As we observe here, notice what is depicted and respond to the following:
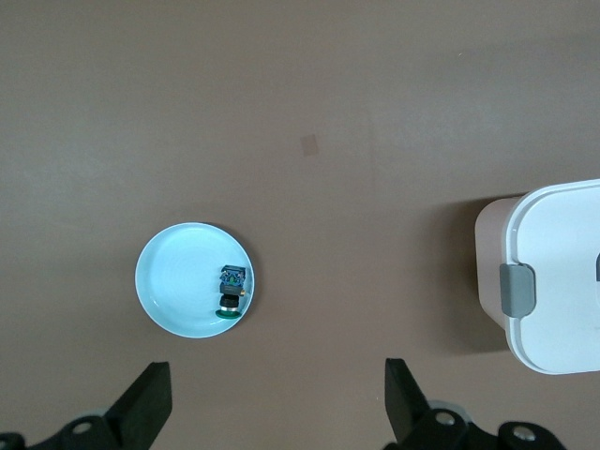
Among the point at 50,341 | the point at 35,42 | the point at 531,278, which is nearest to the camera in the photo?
the point at 531,278

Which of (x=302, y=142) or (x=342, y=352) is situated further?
(x=342, y=352)

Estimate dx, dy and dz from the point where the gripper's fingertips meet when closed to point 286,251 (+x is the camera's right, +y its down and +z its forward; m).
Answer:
(-0.016, -0.026, 0.415)

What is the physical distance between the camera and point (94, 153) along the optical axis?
55.6 centimetres

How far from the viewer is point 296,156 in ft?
1.839

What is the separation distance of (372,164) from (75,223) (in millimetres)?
476

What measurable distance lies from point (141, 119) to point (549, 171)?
640 mm

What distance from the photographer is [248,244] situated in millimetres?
577

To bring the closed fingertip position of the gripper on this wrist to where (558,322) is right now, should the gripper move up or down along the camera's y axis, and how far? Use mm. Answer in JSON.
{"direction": "down", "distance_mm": 52}

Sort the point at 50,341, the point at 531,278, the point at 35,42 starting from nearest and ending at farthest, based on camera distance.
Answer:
the point at 531,278, the point at 35,42, the point at 50,341

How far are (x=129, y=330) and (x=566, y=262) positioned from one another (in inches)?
24.91

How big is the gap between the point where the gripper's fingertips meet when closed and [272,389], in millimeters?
491

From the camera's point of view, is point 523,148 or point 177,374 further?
point 177,374

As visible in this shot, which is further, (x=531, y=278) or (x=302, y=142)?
(x=302, y=142)

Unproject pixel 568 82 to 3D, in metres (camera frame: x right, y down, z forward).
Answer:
(0.406, -0.223, 0.550)

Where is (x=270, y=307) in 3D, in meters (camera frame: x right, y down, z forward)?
(-0.053, 0.126, 0.590)

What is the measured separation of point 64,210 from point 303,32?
460 millimetres

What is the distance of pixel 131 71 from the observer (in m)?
0.542

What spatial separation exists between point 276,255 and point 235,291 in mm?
83

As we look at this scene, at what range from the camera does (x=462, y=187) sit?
1.867ft

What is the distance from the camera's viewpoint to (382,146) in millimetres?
560

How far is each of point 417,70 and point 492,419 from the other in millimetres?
591

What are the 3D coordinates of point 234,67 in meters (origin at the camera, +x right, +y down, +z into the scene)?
(-0.102, -0.243, 0.543)

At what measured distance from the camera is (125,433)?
113mm

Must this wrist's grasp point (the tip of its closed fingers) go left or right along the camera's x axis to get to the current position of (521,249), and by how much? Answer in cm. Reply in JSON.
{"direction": "right", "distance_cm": 26.9}

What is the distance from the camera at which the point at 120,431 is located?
0.362ft

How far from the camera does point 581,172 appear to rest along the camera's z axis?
567mm
